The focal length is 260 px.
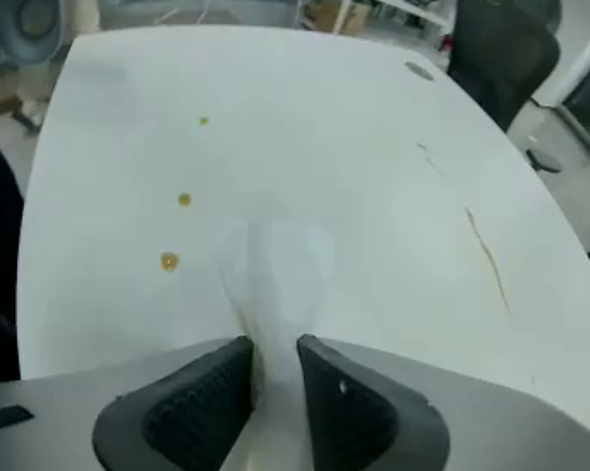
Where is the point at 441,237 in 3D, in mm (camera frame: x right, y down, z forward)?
(119, 3, 197)

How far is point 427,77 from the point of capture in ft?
1.210

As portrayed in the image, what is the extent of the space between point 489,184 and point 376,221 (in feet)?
0.622

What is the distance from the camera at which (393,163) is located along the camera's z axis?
22.3 centimetres

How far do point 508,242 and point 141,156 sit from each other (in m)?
0.334

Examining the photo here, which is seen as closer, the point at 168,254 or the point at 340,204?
the point at 168,254

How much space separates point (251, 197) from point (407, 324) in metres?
0.128

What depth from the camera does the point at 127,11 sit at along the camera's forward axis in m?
1.352

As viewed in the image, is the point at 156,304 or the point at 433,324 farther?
the point at 433,324

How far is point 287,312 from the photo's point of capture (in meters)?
0.144

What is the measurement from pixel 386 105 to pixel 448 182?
116 mm

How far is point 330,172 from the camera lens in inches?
7.69

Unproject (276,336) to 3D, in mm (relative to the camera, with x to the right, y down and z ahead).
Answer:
(-9, 53, 130)

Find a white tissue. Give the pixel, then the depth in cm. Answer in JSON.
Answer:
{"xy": [275, 280], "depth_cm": 14.4}

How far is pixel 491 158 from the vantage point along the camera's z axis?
0.293 metres

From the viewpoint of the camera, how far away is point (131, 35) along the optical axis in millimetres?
225

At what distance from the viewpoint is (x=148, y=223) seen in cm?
13.7

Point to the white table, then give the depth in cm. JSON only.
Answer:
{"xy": [314, 119], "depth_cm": 22.3}

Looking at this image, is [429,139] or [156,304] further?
[429,139]
